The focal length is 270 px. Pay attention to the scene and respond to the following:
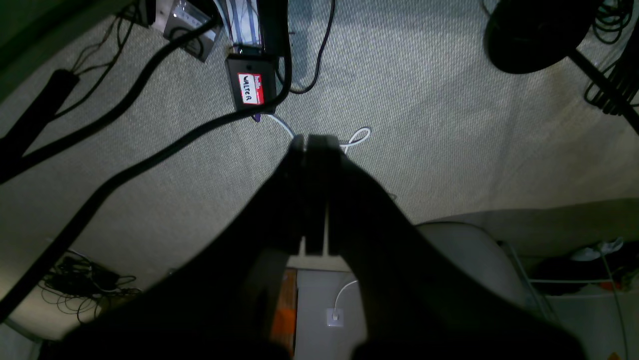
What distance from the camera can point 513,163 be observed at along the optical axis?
85.3cm

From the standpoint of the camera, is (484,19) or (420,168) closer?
(484,19)

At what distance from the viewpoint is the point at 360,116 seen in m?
0.728

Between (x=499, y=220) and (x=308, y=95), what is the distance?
3.019 feet

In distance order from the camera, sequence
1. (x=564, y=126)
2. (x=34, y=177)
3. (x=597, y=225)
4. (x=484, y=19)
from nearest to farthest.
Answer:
(x=484, y=19)
(x=564, y=126)
(x=34, y=177)
(x=597, y=225)

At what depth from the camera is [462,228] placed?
1.110 metres

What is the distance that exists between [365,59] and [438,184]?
0.511 meters

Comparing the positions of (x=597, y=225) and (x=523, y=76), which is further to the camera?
(x=597, y=225)

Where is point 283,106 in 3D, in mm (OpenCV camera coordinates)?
(-94, -191, 708)

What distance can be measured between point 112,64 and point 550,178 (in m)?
1.312

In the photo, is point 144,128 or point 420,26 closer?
point 420,26

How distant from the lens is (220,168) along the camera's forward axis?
2.886 feet

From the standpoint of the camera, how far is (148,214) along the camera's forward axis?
106.6 centimetres

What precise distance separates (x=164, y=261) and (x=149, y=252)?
9.8 centimetres

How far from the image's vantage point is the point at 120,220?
109.8 centimetres

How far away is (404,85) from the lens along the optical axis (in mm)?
664

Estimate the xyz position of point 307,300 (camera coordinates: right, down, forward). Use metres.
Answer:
(-0.070, 0.648, 1.480)

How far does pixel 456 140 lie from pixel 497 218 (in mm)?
498

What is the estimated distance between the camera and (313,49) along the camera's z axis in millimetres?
603

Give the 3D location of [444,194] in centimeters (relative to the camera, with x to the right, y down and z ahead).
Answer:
(43.4, 4.9, 95.9)

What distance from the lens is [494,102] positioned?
698 millimetres

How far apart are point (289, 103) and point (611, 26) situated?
0.697 metres

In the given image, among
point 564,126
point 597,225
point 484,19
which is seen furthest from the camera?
point 597,225
